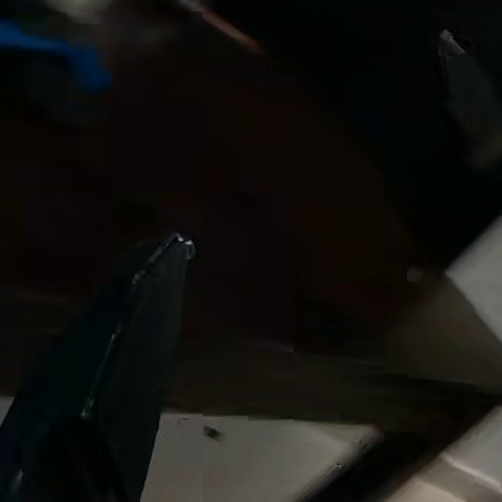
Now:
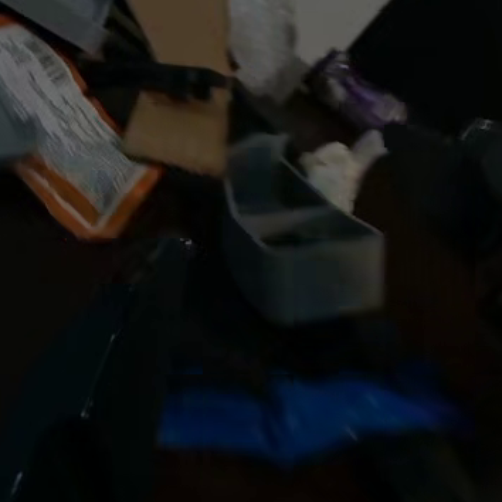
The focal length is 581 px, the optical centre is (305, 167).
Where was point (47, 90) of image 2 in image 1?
out of view
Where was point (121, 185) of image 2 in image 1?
out of view
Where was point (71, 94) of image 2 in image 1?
out of view
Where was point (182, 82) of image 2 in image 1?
out of view
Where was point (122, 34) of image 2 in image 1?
out of view
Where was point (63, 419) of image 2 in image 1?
on the gripper
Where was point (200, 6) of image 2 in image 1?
out of view
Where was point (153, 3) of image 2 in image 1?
out of view
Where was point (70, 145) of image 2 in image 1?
out of view
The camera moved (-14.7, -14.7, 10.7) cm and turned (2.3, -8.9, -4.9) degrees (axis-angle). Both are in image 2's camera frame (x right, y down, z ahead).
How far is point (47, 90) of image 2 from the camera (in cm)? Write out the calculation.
Same point in image 1: out of view, so can't triangulate
Depth ≈ 22.0 cm
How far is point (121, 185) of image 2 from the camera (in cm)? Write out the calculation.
Same point in image 1: out of view, so can't triangulate
Depth ≈ 22.2 cm
